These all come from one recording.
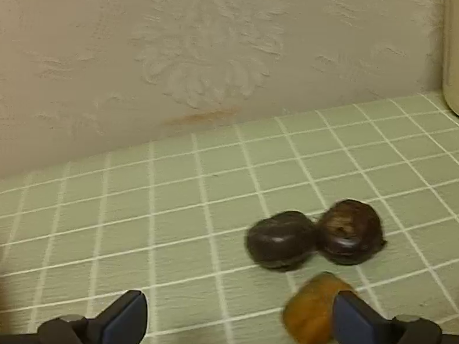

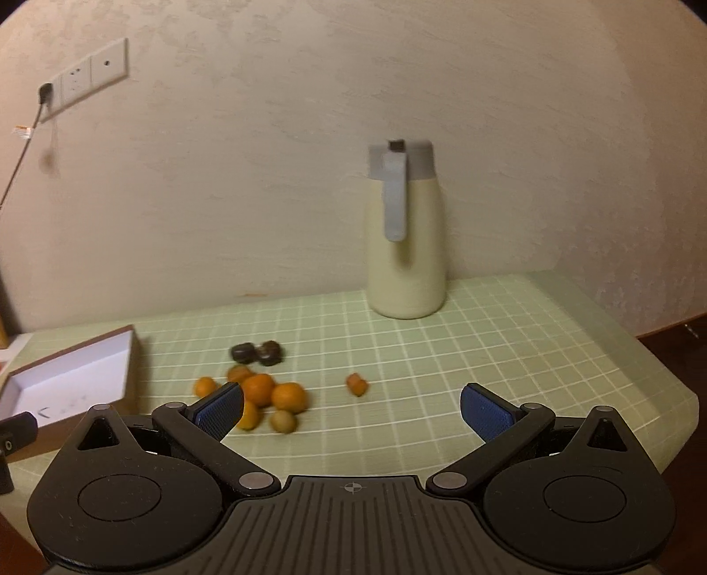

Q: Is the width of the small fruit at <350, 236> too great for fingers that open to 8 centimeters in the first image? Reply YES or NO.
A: NO
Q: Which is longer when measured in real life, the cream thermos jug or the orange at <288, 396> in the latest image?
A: the cream thermos jug
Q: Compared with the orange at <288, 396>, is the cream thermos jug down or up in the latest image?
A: up
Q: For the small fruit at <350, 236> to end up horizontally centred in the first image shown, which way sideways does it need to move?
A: left
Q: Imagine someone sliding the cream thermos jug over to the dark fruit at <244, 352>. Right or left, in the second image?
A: left
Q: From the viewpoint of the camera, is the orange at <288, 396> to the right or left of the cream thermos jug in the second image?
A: left
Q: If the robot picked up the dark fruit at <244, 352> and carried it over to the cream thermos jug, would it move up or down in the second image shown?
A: up
